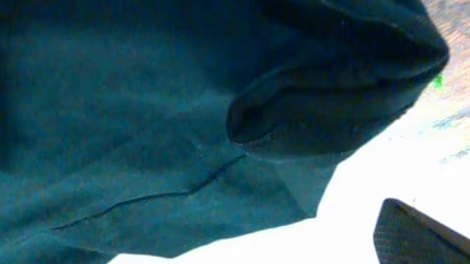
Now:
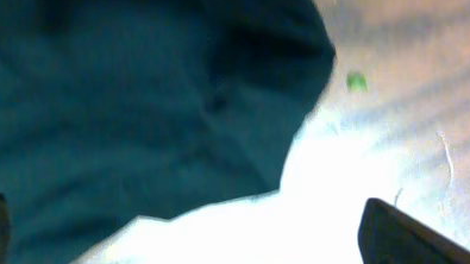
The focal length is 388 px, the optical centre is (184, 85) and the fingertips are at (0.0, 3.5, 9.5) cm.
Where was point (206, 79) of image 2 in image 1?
[232, 81]
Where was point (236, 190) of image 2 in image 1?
[261, 220]
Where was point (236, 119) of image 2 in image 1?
[272, 130]
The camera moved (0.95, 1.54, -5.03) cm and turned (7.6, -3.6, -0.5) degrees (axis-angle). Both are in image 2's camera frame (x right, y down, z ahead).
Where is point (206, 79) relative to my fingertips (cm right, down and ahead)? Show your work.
In image 1: (232, 81)
Lens distortion: small
Without the rotation = (232, 81) rotated by (-7.6, 3.6, 0.5) degrees = (257, 133)
Disparity in y = 133 - 79 = 54 px
Pixels from centre = 133 - 85 = 48 px
Depth = (focal length * move down - pixels from centre * move ahead) / disparity = (388 * 1.54 - 48 * (-5.03)) / 54 = (597.52 - (-241.44)) / 54 = 838.96 / 54 = 15.5 cm
Right of the camera = (x - centre x) * depth / focal length = (206 - 184) * 15.5 / 388 = 0.9 cm
Down from the camera = (y - centre y) * depth / focal length = (79 - 85) * 15.5 / 388 = -0.2 cm
From the fingertips = (right, down, depth) - fingertips = (0.9, -0.2, 15.5) - (0.0, 3.5, 9.5) = (0.9, -3.7, 6.0) cm
Would closing now pinch that exact spot? no
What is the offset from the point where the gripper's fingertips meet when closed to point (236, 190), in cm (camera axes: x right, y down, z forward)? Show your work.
In image 1: (261, 220)
Lens distortion: small
Without the rotation = (261, 220) rotated by (-7.6, 3.6, 0.5) degrees = (291, 284)
Disparity in y = 284 - 190 = 94 px
Pixels from centre = 284 - 85 = 199 px
Depth = (focal length * move down - pixels from centre * move ahead) / disparity = (388 * 1.54 - 199 * (-5.03)) / 94 = (597.52 - (-1000.97)) / 94 = 1598.49 / 94 = 17.0 cm
Right of the camera = (x - centre x) * depth / focal length = (236 - 184) * 17.0 / 388 = 2.3 cm
Down from the camera = (y - centre y) * depth / focal length = (190 - 85) * 17.0 / 388 = 4.6 cm
From the fingertips = (right, down, depth) - fingertips = (2.3, 4.6, 17.0) - (0.0, 3.5, 9.5) = (2.3, 1.1, 7.5) cm
Would closing now pinch that exact spot? no
